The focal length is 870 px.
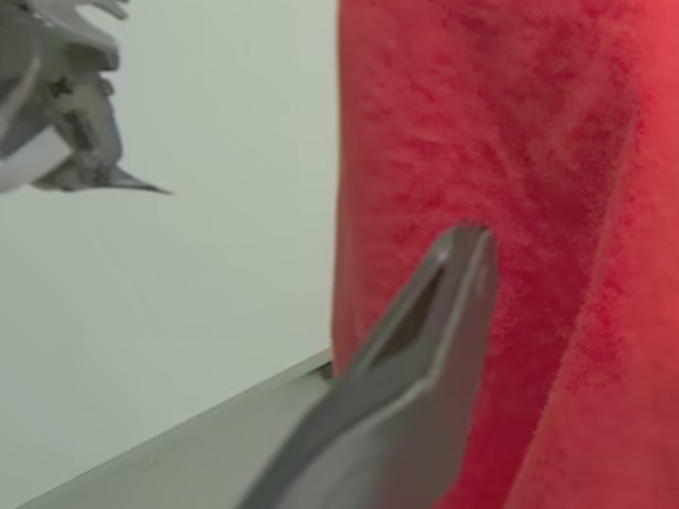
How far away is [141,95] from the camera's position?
2.741ft

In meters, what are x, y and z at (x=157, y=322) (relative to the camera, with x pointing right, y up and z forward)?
(-0.163, -0.063, 0.922)

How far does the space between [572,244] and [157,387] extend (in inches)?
33.82

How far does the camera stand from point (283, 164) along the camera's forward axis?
0.937 meters

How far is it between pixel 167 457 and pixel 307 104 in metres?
0.408

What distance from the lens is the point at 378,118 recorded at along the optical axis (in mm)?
133

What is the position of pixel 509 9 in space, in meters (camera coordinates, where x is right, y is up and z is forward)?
(0.023, 0.035, 0.121)

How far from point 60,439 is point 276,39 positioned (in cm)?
42.5

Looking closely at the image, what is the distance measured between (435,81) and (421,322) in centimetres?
4.4

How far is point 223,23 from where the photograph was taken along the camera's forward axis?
0.851 meters

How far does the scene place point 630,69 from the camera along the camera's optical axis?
0.369ft

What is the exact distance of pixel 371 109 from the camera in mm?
133

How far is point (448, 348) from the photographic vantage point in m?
0.094

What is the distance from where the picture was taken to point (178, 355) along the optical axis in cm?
94.9

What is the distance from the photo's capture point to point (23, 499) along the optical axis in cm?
94.3

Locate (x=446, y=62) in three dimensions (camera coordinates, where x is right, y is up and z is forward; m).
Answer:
(0.015, 0.028, 0.127)
